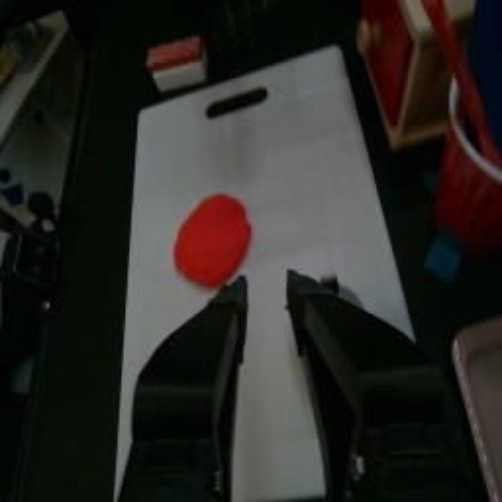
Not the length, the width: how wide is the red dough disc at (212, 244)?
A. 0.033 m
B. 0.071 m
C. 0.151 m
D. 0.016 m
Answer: B.
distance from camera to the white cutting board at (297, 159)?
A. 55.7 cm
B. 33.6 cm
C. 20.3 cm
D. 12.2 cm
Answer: B.
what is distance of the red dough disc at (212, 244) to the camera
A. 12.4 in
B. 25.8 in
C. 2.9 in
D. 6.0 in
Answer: A.
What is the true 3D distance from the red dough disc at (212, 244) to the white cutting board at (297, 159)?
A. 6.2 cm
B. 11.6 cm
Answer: B.
